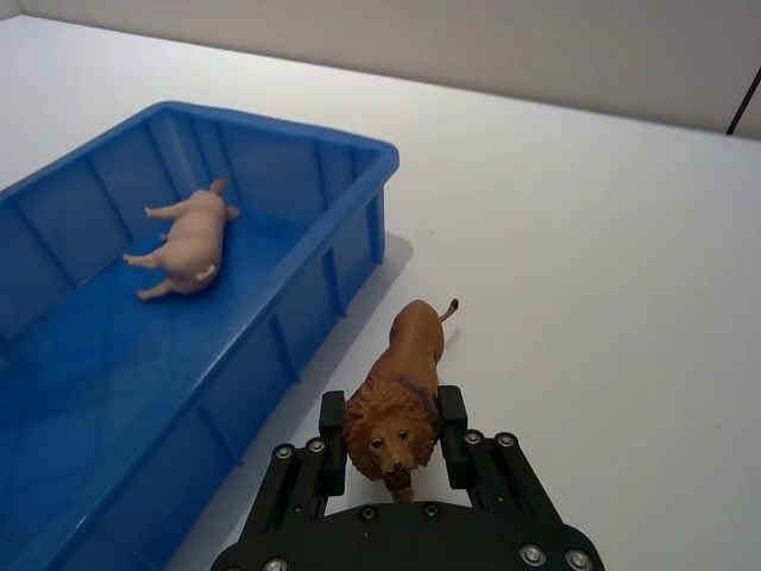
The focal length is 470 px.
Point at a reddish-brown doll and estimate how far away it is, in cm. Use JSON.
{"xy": [410, 350], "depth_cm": 17.7}
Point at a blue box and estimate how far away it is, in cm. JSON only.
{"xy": [276, 161], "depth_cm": 29.2}
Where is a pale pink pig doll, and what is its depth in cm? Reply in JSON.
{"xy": [184, 238], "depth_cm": 27.2}
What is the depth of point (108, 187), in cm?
28.4
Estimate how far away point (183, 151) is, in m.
0.322
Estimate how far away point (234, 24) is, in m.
0.549
